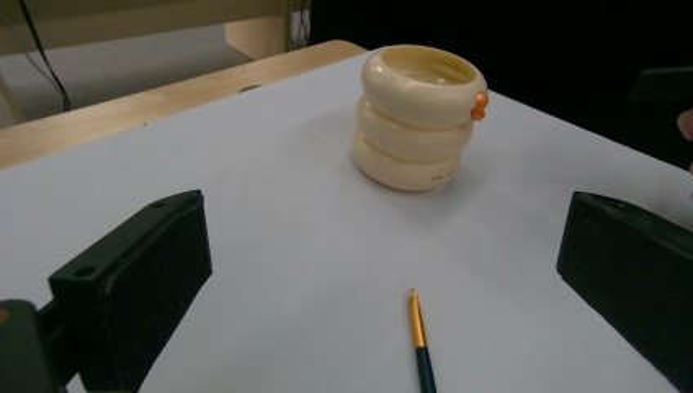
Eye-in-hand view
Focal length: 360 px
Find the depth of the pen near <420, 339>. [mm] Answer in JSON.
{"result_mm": 211}
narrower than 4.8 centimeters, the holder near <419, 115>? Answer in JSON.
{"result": false}
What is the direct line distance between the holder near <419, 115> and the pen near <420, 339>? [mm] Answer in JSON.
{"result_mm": 155}
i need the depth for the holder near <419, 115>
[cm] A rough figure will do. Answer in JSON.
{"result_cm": 26}
